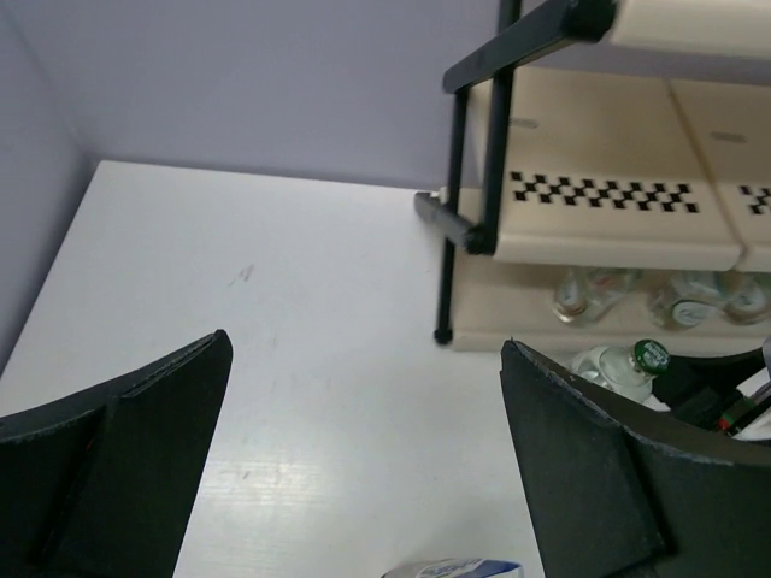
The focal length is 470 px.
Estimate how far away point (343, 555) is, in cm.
47.6
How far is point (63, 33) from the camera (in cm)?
53.3
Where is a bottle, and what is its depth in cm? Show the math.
Pixel: (587, 294)
Edges: (554, 295), (623, 298)
Apparent span = sqrt((623 - 554)^2 + (298 - 295)^2) = 69 px
Real span: about 8.1 cm
Depth = focal length * real span / apparent span = 470 * 8.1 / 69 = 55.2 cm
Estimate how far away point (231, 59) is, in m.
0.553
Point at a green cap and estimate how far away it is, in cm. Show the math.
Pixel: (652, 355)
Edges: (651, 340), (651, 373)
Apparent span = 373 - 340 = 33 px
Real span: about 2.6 cm
Depth = focal length * real span / apparent span = 470 * 2.6 / 33 = 37.0 cm
